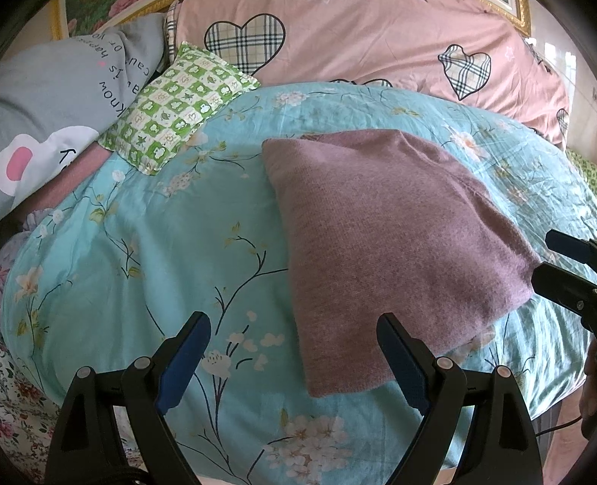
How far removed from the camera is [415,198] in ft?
0.56

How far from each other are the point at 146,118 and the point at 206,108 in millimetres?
135

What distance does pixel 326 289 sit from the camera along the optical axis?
14.4cm

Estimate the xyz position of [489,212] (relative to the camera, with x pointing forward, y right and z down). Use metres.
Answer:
(0.166, 0.183, -0.030)

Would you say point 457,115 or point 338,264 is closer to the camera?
point 338,264

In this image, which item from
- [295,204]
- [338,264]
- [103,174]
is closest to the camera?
[338,264]

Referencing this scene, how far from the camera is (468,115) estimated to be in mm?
405

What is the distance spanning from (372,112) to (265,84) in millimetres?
292

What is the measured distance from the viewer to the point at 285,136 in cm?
37.2

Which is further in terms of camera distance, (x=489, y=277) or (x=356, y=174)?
(x=356, y=174)

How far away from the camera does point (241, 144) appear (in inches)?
14.39

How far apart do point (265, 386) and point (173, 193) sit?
0.28 meters

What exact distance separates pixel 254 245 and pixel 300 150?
10.9 cm

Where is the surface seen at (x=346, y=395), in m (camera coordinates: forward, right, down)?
(0.135, 0.035, 0.107)

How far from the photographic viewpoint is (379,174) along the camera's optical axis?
0.19 m

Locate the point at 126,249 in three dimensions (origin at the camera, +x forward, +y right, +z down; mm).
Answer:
(225, -208, 7)

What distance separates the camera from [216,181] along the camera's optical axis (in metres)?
0.30

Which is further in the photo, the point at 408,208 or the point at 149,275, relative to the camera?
the point at 149,275

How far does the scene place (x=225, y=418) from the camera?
12.7 centimetres

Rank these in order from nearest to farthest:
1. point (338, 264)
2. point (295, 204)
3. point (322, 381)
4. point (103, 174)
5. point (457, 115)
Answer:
point (322, 381) < point (338, 264) < point (295, 204) < point (103, 174) < point (457, 115)

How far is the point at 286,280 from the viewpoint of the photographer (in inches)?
7.84

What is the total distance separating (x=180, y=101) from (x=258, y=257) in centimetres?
41.6

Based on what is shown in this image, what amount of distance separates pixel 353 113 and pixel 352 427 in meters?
0.47
